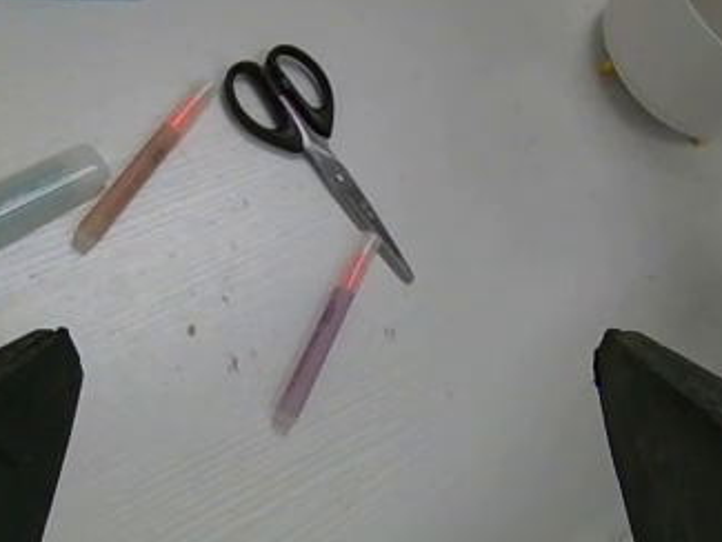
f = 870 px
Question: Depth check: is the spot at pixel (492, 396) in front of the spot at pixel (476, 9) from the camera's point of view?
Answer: Yes.

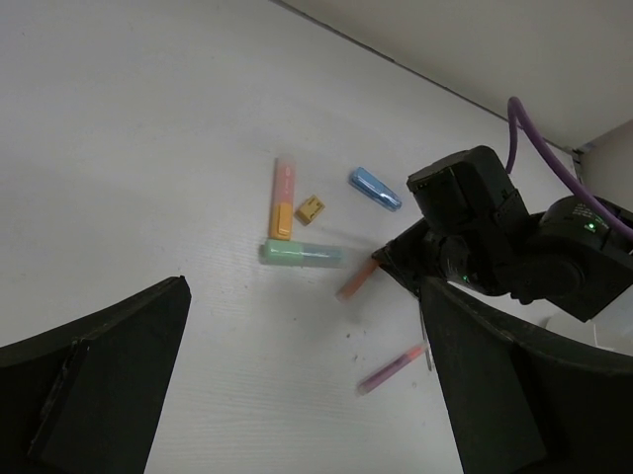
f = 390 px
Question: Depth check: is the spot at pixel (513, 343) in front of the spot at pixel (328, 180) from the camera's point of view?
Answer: Yes.

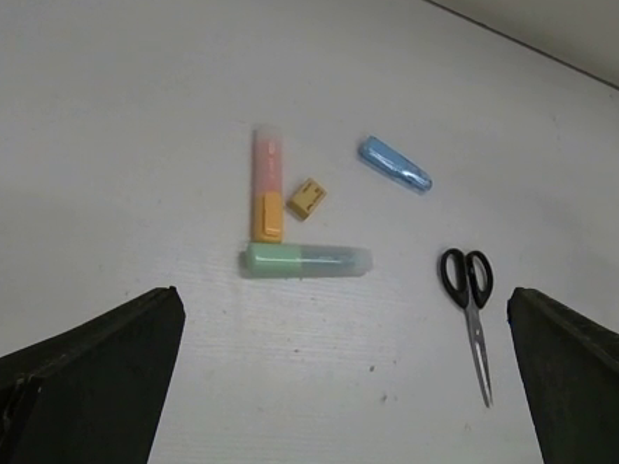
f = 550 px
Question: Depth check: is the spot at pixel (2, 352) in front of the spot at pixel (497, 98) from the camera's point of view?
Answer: Yes.

